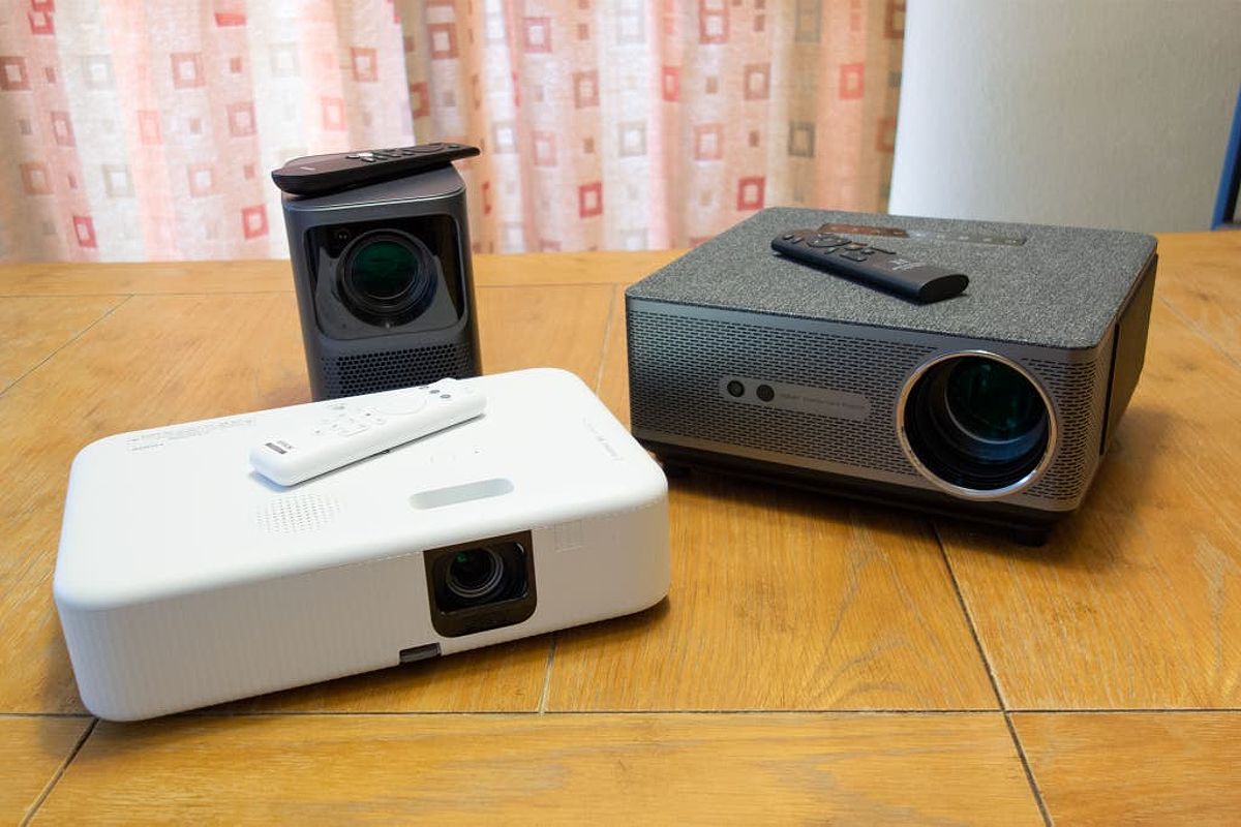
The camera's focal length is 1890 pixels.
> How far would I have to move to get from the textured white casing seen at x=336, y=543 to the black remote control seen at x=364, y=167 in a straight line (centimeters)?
Somewhere around 30.8 centimeters.
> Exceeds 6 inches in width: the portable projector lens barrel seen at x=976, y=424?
no
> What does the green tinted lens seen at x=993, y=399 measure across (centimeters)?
5.7 centimeters, roughly.
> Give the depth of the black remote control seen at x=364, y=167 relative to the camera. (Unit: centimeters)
It's roughly 115.8 centimeters from the lens.
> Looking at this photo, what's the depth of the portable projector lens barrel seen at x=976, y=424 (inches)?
Roughly 42.8 inches from the viewpoint.
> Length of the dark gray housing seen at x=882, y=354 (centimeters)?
Somewhere around 30.1 centimeters.
